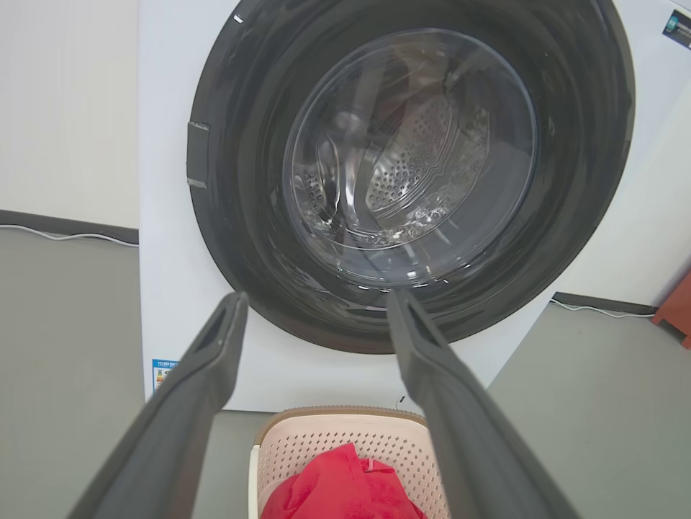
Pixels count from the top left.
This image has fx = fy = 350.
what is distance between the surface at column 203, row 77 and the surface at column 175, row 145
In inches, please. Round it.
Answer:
Roughly 3 inches in a straight line.
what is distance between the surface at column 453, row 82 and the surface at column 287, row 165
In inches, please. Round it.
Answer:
Roughly 8 inches in a straight line.
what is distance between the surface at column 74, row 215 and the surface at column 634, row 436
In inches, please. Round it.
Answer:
Roughly 54 inches in a straight line.
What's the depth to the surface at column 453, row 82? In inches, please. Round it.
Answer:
Roughly 14 inches from the viewpoint.
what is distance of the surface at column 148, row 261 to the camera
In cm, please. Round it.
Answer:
Approximately 38 centimeters.
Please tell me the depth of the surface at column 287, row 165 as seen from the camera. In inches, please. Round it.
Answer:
It's roughly 15 inches from the lens.
